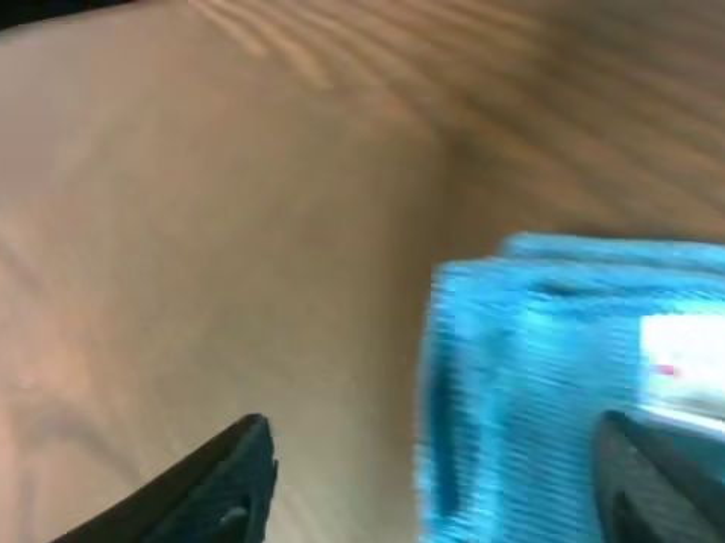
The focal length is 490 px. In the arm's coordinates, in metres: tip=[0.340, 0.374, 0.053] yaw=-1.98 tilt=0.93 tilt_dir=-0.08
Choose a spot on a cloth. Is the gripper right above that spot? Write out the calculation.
Cloth: at (674, 410)
Going straight down, the gripper lands at: (466, 460)
Gap right in the image ~ 0.045 m
Gap up in the image ~ 0.009 m
Image right, in the arm's axes = (cos(yaw), sin(yaw)) = (cos(-1.98), sin(-1.98)) = (-0.398, -0.917)
Image up, in the arm's axes = (-sin(yaw), cos(yaw)) = (0.917, -0.398)
Move = gap right * image right + gap up * image up = 0.045 * (-0.398, -0.917) + 0.009 * (0.917, -0.398) = (-0.010, -0.045) m
Goal = tip + move = (0.340, 0.374) + (-0.010, -0.045) = (0.330, 0.329) m
Length of the move = sqrt((-0.010)**2 + (-0.045)**2) = 0.046 m
Lined up (within 0.02 m)? 0.046 >= 0.02, so no
